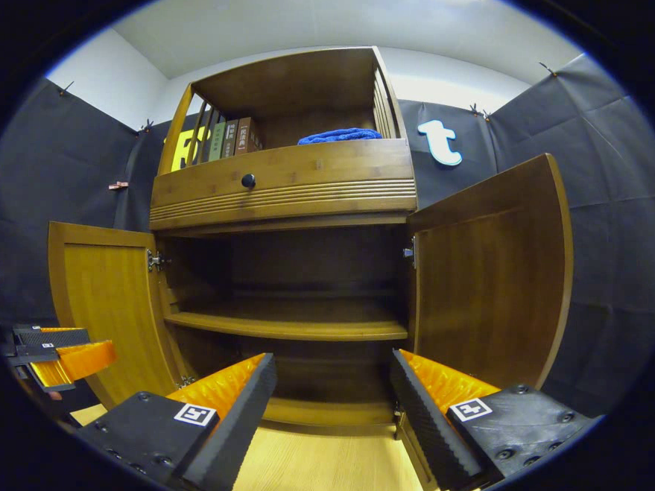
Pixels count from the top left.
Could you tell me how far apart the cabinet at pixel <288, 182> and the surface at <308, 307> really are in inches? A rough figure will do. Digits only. 14
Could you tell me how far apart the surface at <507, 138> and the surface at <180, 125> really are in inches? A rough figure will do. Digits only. 54
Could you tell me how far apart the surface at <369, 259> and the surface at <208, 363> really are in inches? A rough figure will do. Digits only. 25
